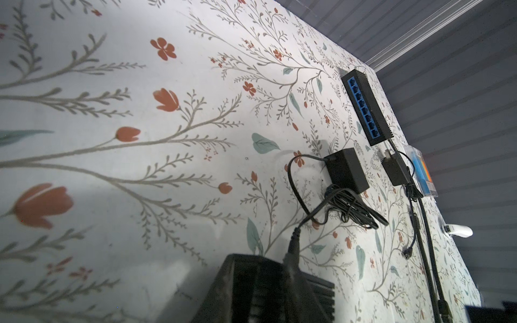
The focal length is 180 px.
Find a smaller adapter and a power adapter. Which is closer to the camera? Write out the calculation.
Smaller adapter: at (394, 165), depth ≈ 34.4 cm
Power adapter: at (343, 165), depth ≈ 20.3 cm
Compare the depths: 20.3 < 34.4
Closer to the camera: power adapter
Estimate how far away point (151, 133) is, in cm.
10.5
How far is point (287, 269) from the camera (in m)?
0.08
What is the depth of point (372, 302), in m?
0.19
